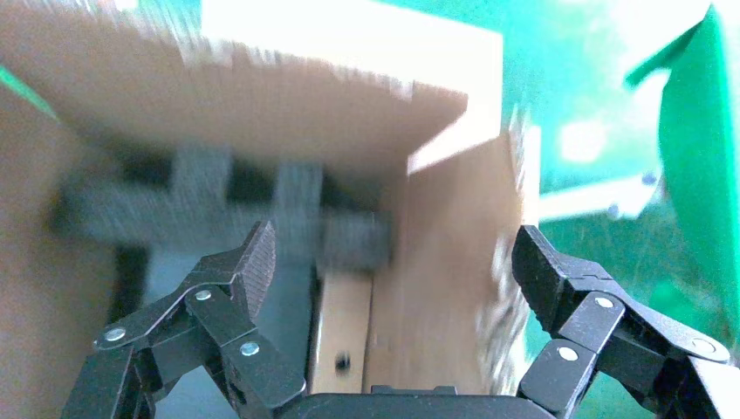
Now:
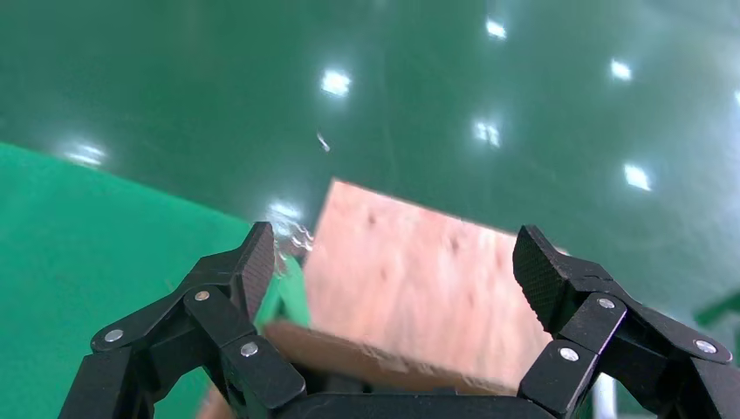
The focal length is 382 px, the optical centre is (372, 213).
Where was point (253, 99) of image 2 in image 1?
out of view
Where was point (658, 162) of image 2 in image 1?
out of view
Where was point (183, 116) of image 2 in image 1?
out of view
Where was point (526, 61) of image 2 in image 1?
out of view
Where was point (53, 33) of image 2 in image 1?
out of view
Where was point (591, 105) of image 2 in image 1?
out of view
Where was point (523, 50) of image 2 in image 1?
out of view
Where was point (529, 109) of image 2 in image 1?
out of view
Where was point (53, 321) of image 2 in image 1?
out of view
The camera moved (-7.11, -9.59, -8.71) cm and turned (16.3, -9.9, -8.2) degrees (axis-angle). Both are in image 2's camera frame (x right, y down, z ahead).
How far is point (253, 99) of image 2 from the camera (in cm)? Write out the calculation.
In image 1: out of view, so can't triangulate
Depth by eye ≈ 57.7 cm
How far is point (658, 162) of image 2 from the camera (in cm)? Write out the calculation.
In image 1: out of view, so can't triangulate
Depth by eye ≈ 64.1 cm
